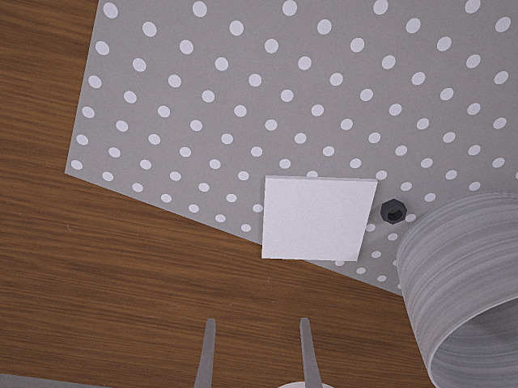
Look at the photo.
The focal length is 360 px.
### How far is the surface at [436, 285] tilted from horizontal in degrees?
88 deg

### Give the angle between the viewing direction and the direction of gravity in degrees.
35 deg

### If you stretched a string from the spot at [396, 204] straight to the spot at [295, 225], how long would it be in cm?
8 centimetres

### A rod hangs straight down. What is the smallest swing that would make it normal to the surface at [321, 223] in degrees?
0 deg

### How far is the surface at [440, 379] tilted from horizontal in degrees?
90 deg

